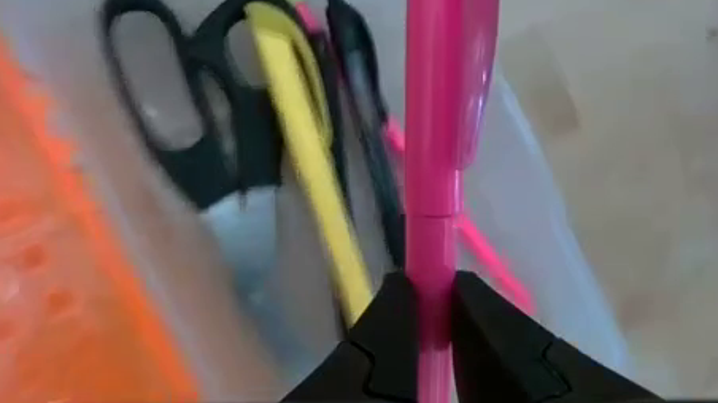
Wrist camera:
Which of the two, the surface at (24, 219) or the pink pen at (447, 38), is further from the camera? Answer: The surface at (24, 219)
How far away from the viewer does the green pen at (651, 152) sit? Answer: I can't find the green pen in this picture.
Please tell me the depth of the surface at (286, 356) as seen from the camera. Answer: 17.0 cm
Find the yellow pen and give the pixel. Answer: (312, 148)
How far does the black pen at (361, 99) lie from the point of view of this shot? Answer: 16.8 cm
